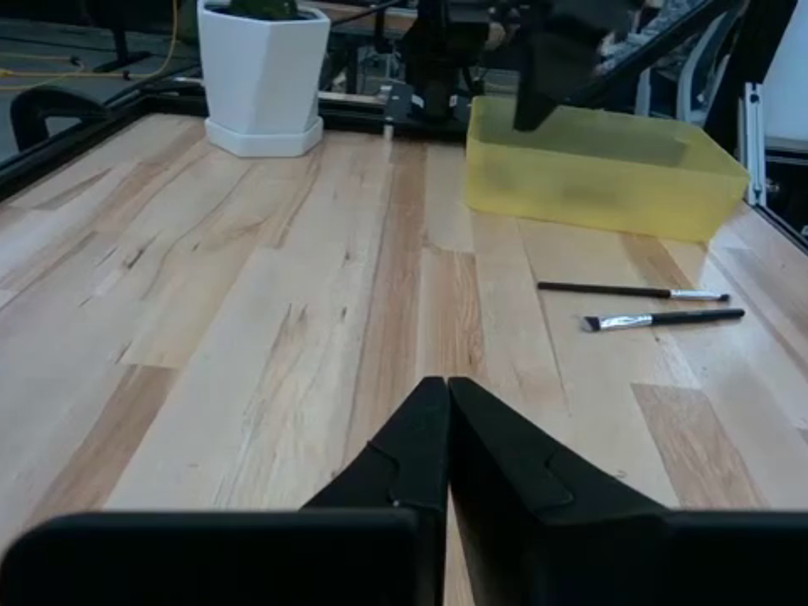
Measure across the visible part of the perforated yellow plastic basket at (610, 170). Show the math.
Physical size ~ 24.3 cm
Edges: (467, 151), (744, 189)
Size in the image = sqrt((744 - 467)**2 + (189 - 151)**2) = 280 px
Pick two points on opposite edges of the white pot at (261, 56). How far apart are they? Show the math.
Physical size ~ 11.7 cm
Edges: (205, 77), (317, 84)
Size in the image = sqrt((317 - 205)**2 + (84 - 77)**2) = 112 px
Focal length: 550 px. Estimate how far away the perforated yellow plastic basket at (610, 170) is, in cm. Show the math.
Depth = focal length * physical size / size in the image = 550 * 24.3 / 280 = 47.7 cm
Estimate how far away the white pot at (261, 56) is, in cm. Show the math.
Depth = focal length * physical size / size in the image = 550 * 11.7 / 112 = 57.5 cm
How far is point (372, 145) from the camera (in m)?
0.658
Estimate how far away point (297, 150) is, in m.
0.605
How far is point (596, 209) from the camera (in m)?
0.505
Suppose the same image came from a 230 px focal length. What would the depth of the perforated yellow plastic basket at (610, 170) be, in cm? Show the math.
Depth = focal length * physical size / size in the image = 230 * 24.3 / 280 = 20.0 cm
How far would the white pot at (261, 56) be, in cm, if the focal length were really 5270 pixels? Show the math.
Depth = focal length * physical size / size in the image = 5270 * 11.7 / 112 = 550.5 cm
